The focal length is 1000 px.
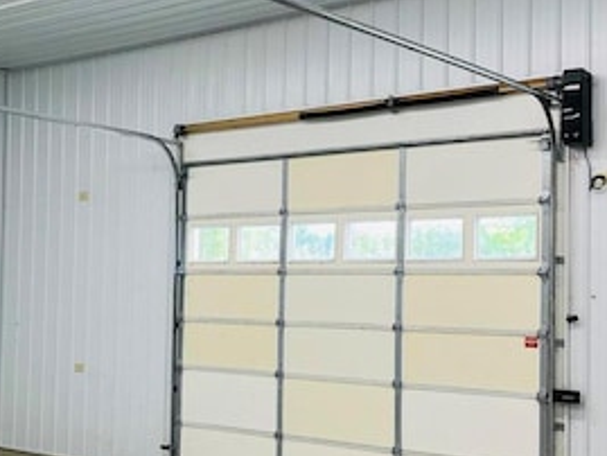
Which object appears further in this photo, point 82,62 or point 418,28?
point 82,62

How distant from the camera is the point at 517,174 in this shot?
23.0 ft

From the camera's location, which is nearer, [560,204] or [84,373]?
[560,204]

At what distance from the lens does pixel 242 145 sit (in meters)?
8.38

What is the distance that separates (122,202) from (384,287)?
9.32 feet

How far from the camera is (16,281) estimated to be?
981 cm

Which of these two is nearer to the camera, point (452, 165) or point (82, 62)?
point (452, 165)

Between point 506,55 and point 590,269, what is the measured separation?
62.2 inches

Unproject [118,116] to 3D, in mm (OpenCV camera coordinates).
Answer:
(-1733, -1045, 9233)

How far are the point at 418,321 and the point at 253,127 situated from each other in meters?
2.17

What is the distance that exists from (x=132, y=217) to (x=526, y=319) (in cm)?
382

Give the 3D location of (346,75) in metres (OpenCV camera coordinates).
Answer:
(0.32, -1.17, 7.84)

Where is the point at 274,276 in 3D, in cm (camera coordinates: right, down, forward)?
(-25, 40, 819)

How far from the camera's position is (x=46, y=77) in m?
9.84

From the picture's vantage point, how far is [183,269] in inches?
342

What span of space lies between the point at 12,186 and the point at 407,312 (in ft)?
15.1

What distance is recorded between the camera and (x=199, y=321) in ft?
28.0

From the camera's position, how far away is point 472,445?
23.0 feet

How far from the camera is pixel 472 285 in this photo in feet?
23.4

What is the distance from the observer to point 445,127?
7312 millimetres

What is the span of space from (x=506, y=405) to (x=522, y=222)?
1237mm
